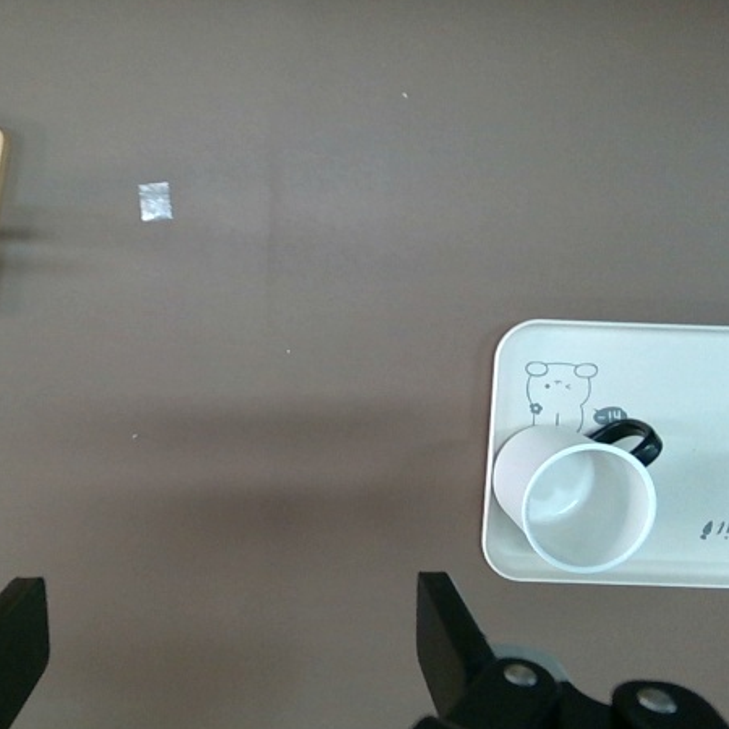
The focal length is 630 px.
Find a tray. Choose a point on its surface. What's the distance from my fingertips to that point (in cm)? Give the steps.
Where the fingertips would meet: at (236, 589), depth ≈ 16.4 cm
Tray: at (708, 384), depth ≈ 51.3 cm
Forward = object depth - fingertip depth = 51.3 - 16.4 = 34.9 cm
Right of the fingertips ≈ 36.8 cm
Down from the fingertips ≈ -3.5 cm
Distance = √(forward² + right² + down²) = √(34.9² + 36.8² + (-3.5)²) = 50.8 cm
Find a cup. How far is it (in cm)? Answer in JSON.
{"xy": [579, 491], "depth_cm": 52.3}
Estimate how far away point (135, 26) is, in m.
0.493
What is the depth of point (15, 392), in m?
0.518
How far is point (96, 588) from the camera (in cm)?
53.3
